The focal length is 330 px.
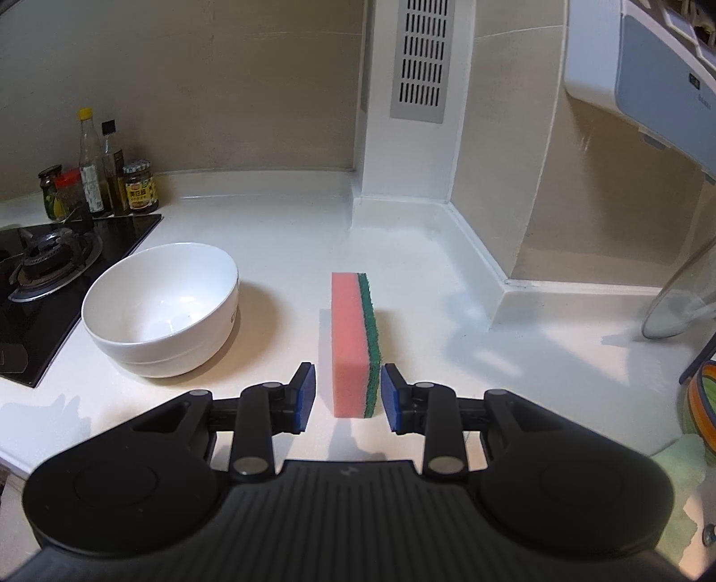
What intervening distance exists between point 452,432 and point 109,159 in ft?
2.27

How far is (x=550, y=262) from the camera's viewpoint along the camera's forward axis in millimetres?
321

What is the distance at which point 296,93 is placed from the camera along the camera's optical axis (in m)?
0.53

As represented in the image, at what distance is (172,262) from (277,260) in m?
0.15

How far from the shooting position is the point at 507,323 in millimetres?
351

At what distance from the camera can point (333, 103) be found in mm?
549

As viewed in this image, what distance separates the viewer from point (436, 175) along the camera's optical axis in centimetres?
49.5

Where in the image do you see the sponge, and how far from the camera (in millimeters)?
(356, 345), 232 millimeters

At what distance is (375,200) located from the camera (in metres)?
0.51

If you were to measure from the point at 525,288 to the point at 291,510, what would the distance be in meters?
0.35

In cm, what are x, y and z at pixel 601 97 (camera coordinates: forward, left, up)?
(16.9, -19.4, 14.7)

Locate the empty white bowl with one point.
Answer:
(164, 309)

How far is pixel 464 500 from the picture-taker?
0.153 ft

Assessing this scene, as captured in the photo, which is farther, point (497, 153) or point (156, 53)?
point (156, 53)

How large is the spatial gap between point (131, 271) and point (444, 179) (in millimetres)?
459

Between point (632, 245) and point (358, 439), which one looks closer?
point (358, 439)

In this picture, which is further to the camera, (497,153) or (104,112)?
(104,112)

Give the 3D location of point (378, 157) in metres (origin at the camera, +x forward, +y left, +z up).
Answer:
(0.478, -0.046, 0.199)

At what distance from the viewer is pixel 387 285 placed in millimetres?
417
